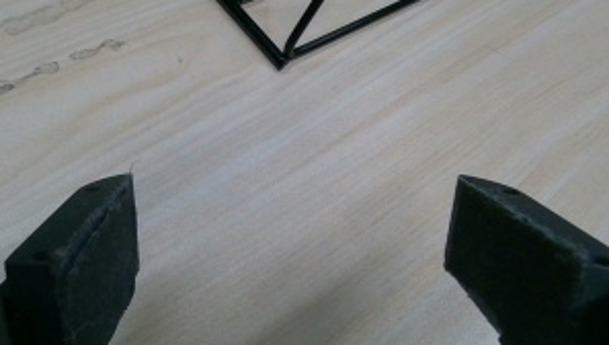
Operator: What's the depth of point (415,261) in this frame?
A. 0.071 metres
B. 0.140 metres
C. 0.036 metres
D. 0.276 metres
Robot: B.
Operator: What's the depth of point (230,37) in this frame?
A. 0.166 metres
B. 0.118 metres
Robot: A.
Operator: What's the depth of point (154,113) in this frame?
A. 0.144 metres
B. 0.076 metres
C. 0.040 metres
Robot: A.
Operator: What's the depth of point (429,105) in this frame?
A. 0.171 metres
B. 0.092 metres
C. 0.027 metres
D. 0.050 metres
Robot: A.
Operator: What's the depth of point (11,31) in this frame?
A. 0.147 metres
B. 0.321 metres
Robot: A.
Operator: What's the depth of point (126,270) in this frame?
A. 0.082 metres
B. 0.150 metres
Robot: A.
